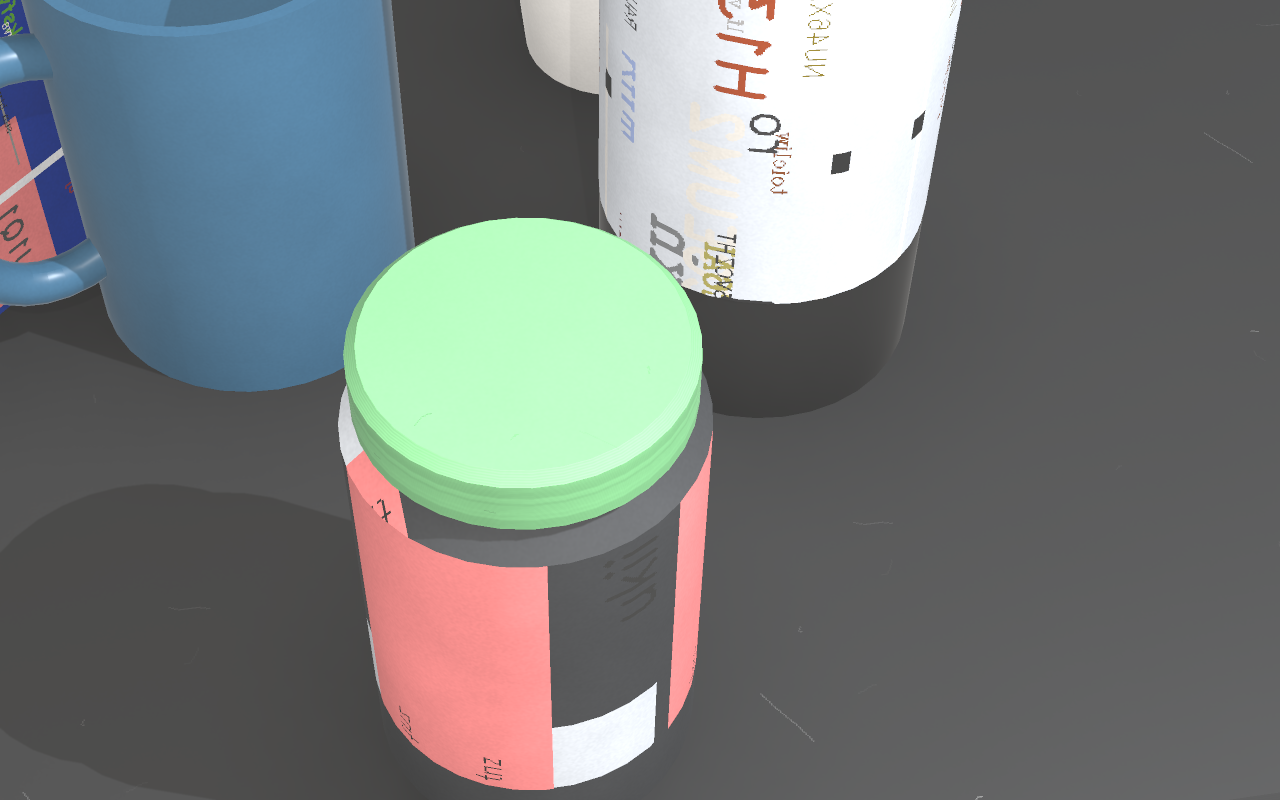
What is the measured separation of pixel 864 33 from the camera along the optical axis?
0.390 meters

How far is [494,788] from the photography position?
38.7 cm

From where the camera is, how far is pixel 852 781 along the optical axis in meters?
0.416

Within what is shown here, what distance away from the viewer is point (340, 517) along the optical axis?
457 mm

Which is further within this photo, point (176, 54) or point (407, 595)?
point (176, 54)

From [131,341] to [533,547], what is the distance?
7.47 inches

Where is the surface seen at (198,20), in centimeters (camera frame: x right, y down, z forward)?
(-10.6, -9.1, 48.5)

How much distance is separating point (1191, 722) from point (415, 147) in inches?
9.69

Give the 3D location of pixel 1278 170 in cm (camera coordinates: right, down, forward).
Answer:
(16.9, -6.1, 53.4)

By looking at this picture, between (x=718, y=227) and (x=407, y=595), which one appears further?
(x=718, y=227)

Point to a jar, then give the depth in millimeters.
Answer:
(529, 509), 321 millimeters

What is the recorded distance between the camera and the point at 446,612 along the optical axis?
1.128 feet

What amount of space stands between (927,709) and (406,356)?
0.156 meters

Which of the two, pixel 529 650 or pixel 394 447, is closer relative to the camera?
pixel 394 447

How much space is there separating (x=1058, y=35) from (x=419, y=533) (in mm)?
308

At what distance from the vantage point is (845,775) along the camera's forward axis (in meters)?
0.417

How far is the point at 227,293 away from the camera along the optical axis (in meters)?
0.453

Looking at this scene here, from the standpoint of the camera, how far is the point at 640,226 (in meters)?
0.446
